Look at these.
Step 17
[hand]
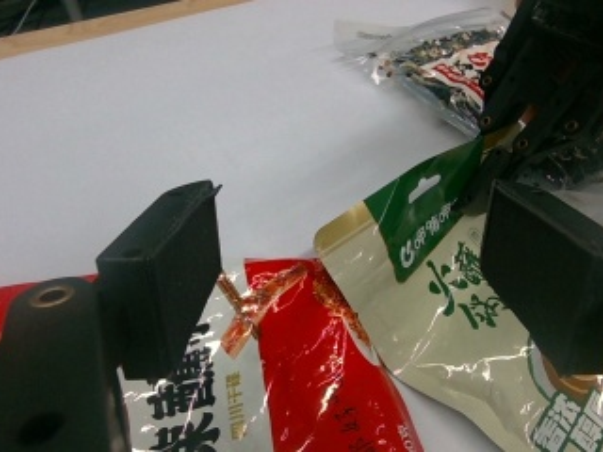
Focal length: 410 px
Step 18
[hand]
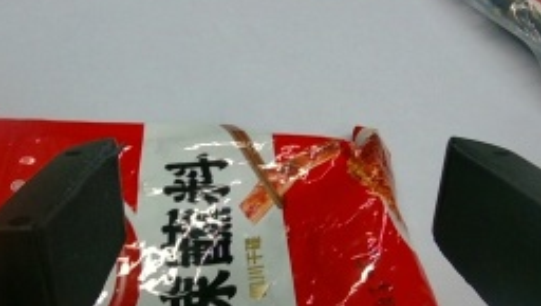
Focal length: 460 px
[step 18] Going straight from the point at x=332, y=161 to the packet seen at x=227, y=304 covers 75 mm.
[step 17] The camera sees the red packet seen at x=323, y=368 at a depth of 162 mm.
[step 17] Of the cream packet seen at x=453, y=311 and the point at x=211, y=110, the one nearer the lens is the cream packet seen at x=453, y=311.
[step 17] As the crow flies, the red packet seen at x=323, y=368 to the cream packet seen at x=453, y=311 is 76 mm.
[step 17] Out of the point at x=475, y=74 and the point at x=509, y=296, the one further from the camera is the point at x=475, y=74.
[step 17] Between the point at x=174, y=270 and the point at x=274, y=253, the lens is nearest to the point at x=174, y=270.
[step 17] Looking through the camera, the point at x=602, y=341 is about 74 mm away.
